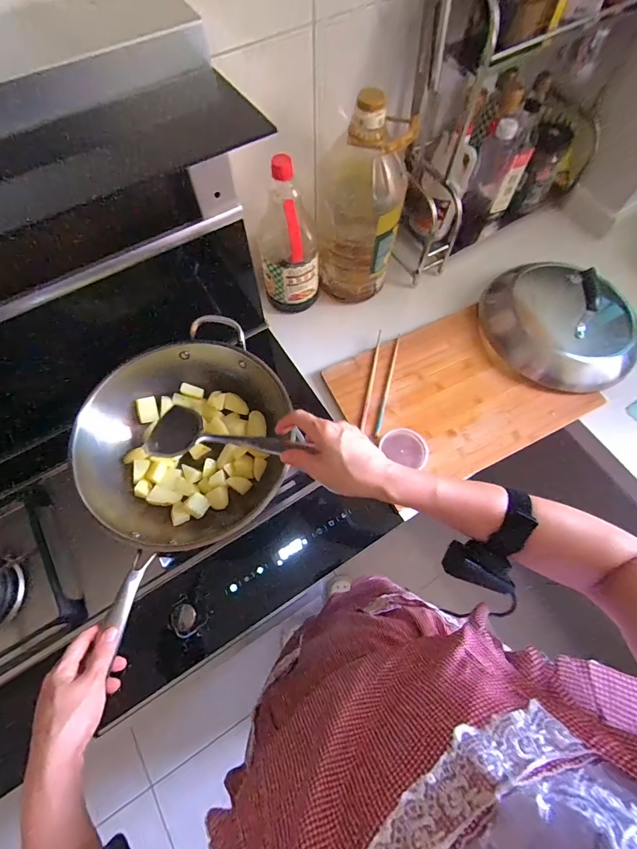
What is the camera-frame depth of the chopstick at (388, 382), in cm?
72.9
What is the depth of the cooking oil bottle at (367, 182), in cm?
66.7
